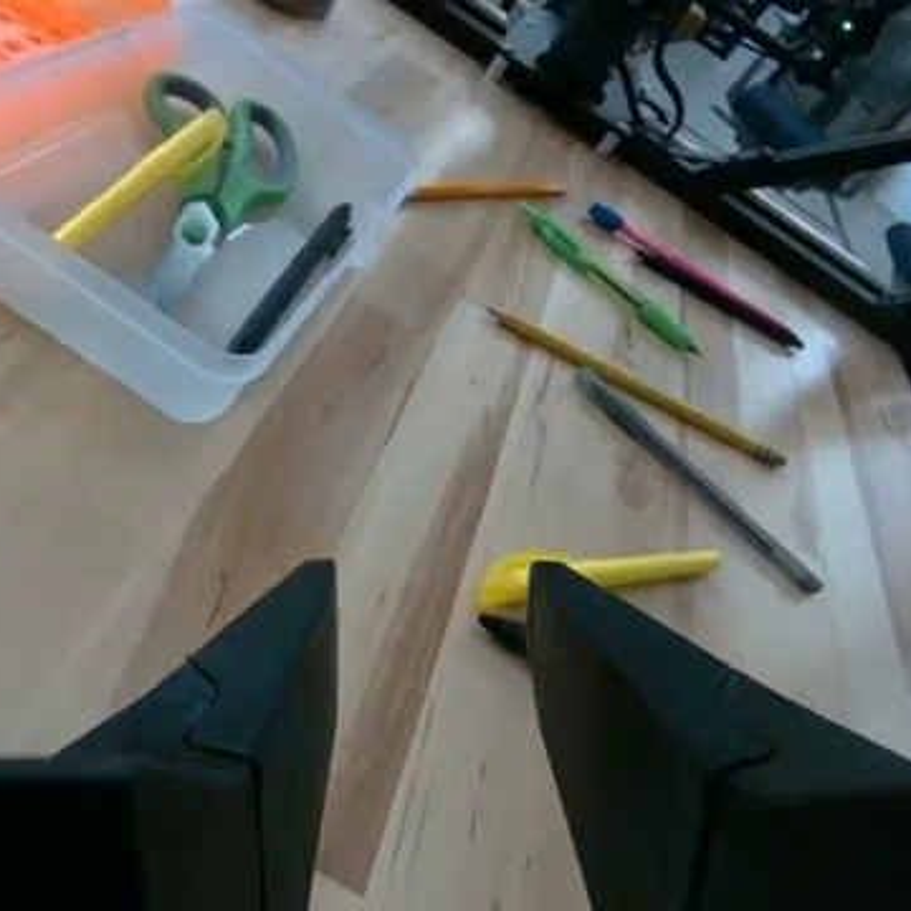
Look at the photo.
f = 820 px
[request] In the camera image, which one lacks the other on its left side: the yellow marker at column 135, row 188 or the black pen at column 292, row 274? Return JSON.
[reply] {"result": "the yellow marker"}
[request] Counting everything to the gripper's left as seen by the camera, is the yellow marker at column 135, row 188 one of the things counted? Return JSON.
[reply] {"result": "yes"}
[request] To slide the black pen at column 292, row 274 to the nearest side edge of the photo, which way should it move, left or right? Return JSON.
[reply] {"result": "left"}
